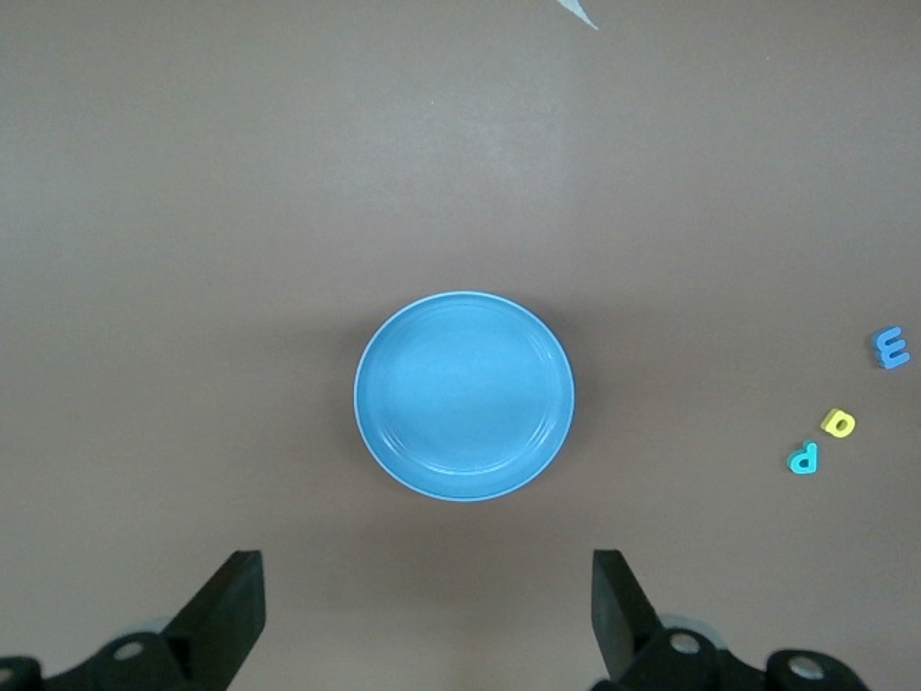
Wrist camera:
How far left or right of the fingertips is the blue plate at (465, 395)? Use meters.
It's 0.010 metres to the right.
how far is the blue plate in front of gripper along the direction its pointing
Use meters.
Approximately 0.354 metres.
